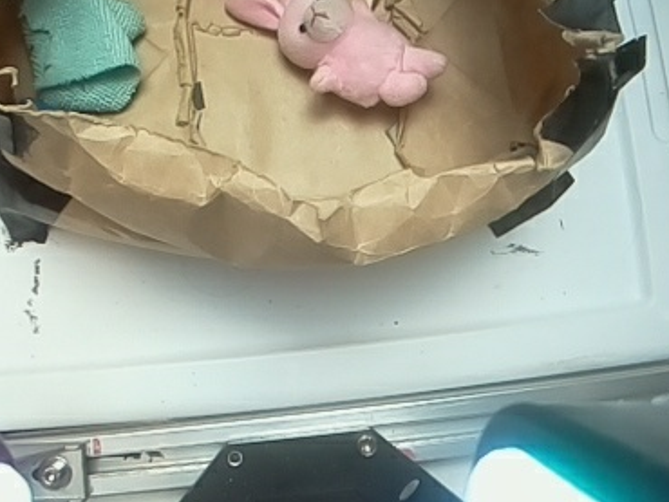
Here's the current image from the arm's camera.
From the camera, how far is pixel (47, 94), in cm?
Maybe 26.7cm.

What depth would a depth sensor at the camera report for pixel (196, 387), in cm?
29.4cm.

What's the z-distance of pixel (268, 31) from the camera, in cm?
Approximately 29.5cm.

